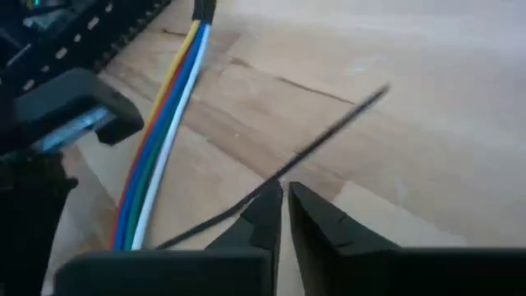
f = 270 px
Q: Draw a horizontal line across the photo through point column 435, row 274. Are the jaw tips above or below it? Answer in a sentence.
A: The jaw tips appear above point column 435, row 274 in the photo.
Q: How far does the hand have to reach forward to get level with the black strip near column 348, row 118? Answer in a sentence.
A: The gripper's remaining advance to be level with the black strip near column 348, row 118 is 0.037 metres.
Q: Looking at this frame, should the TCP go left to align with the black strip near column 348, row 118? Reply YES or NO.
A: NO
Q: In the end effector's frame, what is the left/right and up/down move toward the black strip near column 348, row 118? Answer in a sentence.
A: To center the black strip near column 348, row 118 on the tool axis, the gripper moves 0.034 metres to the right and 0.023 metres up.
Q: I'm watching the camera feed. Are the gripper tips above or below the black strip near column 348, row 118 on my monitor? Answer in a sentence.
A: In the image, the gripper tips are below the black strip near column 348, row 118.
